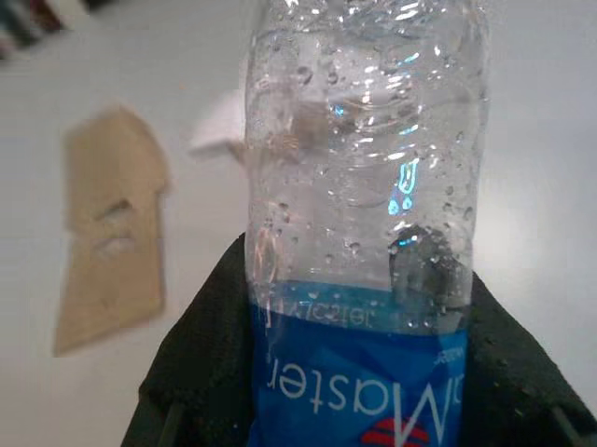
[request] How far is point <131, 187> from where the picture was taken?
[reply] 234 mm
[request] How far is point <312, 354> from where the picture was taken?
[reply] 60 mm
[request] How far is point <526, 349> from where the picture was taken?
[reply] 63 mm
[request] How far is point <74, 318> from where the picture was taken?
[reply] 187 mm
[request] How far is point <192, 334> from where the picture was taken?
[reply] 64 mm
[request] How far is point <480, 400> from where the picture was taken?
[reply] 61 mm
